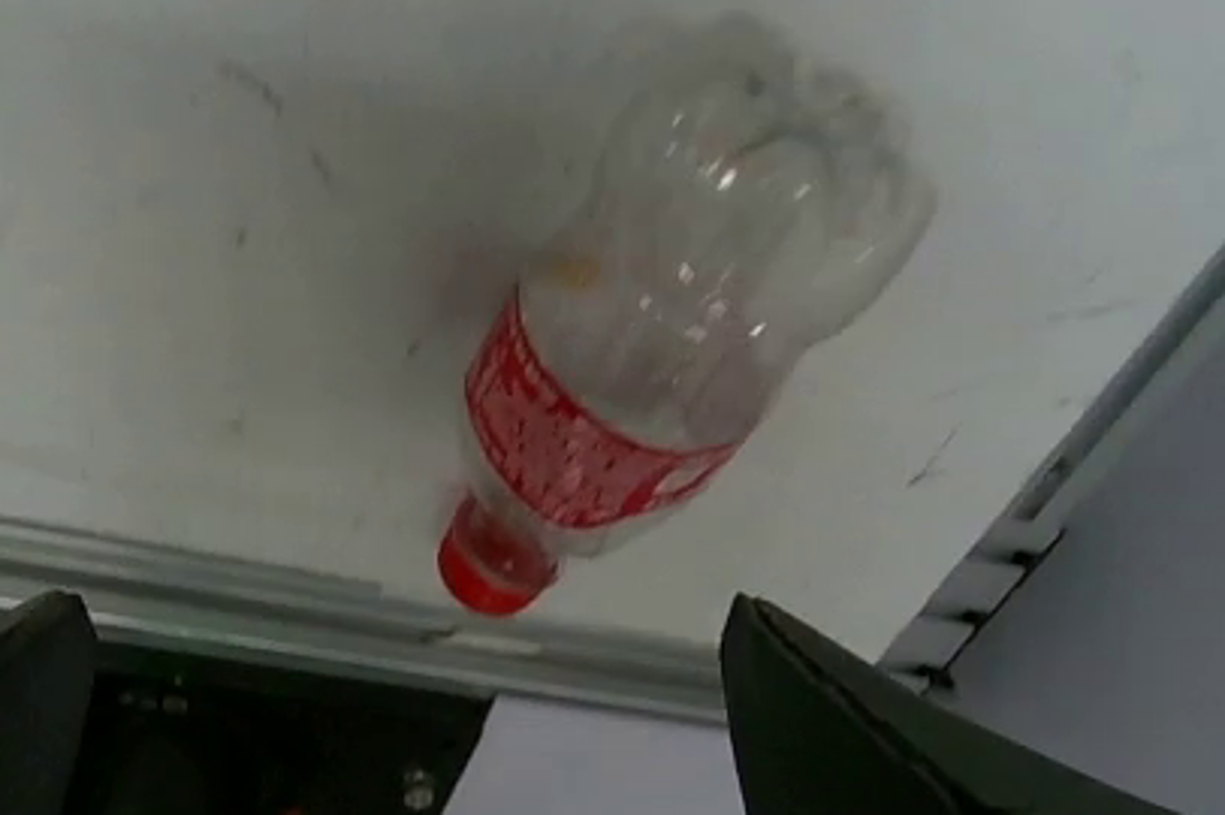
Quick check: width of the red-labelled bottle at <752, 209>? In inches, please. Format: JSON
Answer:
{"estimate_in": 2.5}
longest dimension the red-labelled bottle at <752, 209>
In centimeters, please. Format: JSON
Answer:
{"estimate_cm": 15.5}
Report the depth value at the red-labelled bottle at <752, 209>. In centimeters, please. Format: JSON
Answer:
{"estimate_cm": 21.5}
